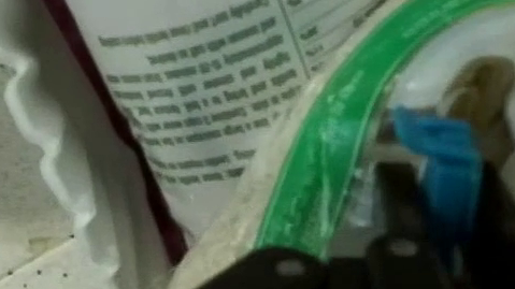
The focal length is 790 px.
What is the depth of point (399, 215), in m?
0.14
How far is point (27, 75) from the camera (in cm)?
19.7
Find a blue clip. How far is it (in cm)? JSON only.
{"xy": [437, 138], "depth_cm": 15.8}
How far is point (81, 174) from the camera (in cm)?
21.0
